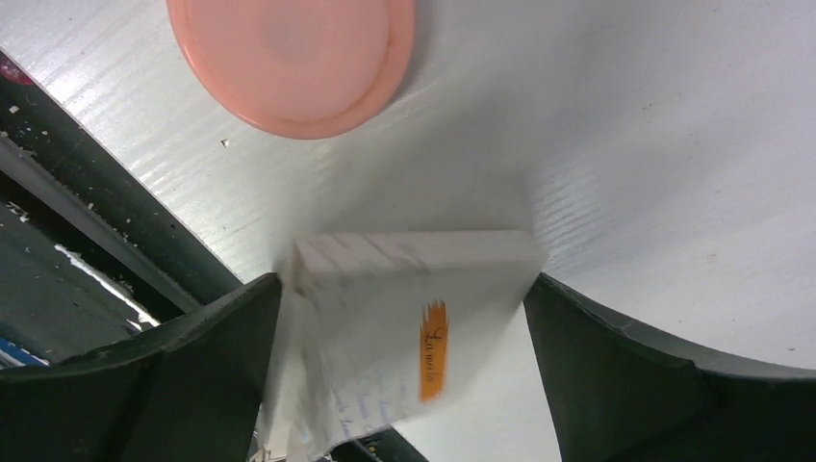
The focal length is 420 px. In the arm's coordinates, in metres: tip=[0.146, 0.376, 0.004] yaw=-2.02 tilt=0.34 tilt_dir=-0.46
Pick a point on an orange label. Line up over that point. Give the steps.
Orange label: at (434, 317)
Where the gripper would land: (401, 279)
Offset right in the image ≈ 0.010 m
Offset up in the image ≈ 0.002 m
Image right, in the arm's axes = (cos(yaw), sin(yaw)) = (cos(-2.02), sin(-2.02)) = (-0.434, -0.901)
Image up, in the arm's axes = (-sin(yaw), cos(yaw)) = (0.901, -0.434)
Move = offset right · image right + offset up · image up = 0.010 · (-0.434, -0.901) + 0.002 · (0.901, -0.434) = (-0.003, -0.010) m
Target = tip + move = (0.146, 0.376) + (-0.003, -0.010) = (0.143, 0.366) m
Distance to move = √((-0.003)² + (-0.010)²) = 0.010 m
Already lined up (within 0.02 m)? 0.010 < 0.02, so yes
